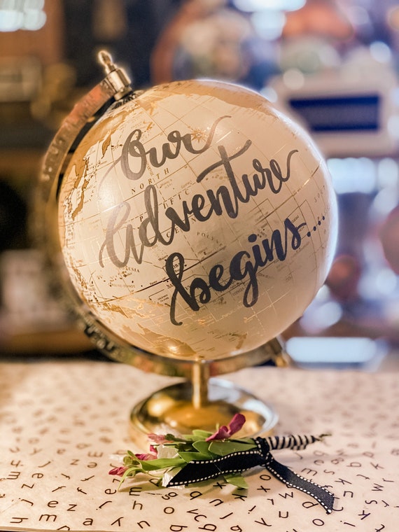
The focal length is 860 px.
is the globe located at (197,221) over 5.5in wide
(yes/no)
Yes.
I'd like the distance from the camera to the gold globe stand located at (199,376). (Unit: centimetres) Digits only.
64.9
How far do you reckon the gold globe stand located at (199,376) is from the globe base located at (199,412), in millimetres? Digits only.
28
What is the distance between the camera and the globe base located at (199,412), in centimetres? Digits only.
63.9
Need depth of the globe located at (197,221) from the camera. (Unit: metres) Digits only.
0.545
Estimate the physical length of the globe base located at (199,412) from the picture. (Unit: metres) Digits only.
0.106
